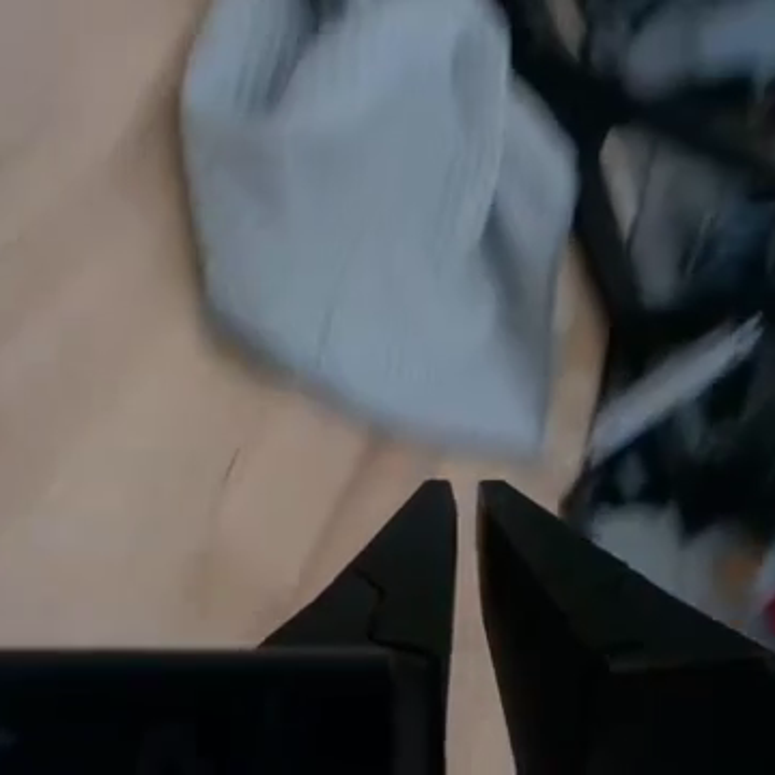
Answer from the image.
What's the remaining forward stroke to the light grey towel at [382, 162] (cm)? Only counting the approach direction, the light grey towel at [382, 162] is forward of the fingertip plane by 16.8 cm.
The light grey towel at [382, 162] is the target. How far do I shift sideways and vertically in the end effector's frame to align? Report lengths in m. Aligning the claw with the light grey towel at [382, 162] in the gripper's own frame takes 0.020 m to the left and 0.048 m up.
